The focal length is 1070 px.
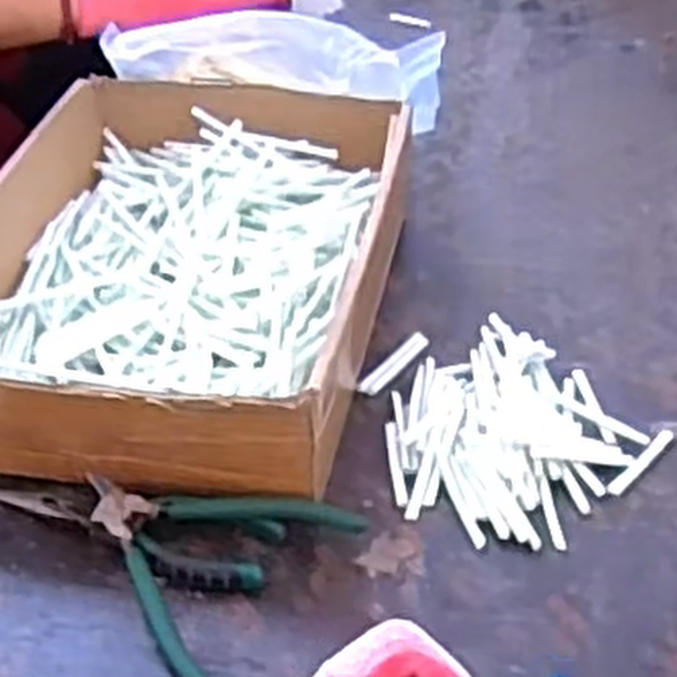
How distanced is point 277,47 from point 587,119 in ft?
0.905

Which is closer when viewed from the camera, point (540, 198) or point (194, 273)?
point (194, 273)

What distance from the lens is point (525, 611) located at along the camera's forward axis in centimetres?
52.1

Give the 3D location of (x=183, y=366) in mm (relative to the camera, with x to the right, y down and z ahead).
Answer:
(-92, 17, 626)

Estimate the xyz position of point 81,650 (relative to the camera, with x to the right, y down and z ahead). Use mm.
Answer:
(-127, 154, 505)

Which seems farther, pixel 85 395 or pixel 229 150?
pixel 229 150

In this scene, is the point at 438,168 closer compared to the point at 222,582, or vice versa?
the point at 222,582

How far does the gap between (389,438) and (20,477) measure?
0.686ft

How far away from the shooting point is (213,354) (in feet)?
2.084

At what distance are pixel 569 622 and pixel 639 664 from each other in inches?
1.45

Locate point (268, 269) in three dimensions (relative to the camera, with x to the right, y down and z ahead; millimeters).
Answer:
(-45, -41, 669)

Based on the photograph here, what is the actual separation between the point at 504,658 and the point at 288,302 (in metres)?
0.256

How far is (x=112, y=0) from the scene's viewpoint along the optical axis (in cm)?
92.2

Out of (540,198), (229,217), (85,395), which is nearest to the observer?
(85,395)

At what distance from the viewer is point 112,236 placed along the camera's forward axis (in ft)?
2.363

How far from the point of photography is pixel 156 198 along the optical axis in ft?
2.458

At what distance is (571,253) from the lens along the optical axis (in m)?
0.753

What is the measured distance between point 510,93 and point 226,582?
549 mm

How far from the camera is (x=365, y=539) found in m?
0.556

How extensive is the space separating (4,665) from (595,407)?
357 millimetres

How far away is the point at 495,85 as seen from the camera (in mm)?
932

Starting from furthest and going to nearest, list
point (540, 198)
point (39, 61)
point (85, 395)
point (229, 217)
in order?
point (39, 61)
point (540, 198)
point (229, 217)
point (85, 395)

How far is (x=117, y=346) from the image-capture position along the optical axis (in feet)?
2.097
